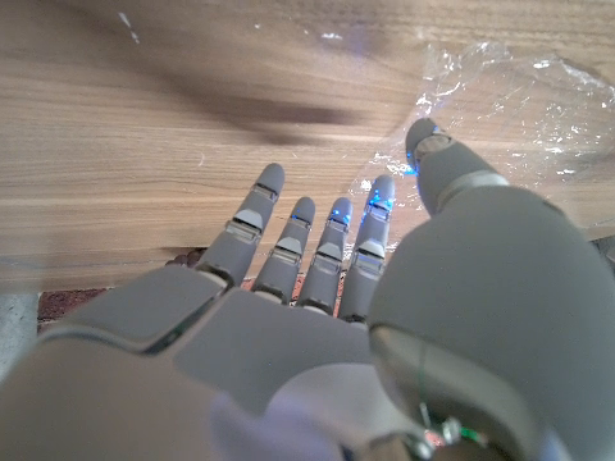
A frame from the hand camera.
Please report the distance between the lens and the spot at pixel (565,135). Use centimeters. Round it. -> approximately 21 centimeters
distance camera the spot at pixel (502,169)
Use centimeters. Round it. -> approximately 27 centimeters
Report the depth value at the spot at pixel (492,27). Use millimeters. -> approximately 130 millimeters
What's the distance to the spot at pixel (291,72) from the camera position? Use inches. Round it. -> approximately 6 inches
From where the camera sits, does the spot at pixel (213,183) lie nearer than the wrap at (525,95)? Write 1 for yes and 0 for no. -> 0
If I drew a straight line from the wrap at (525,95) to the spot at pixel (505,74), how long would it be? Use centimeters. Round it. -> approximately 3 centimeters
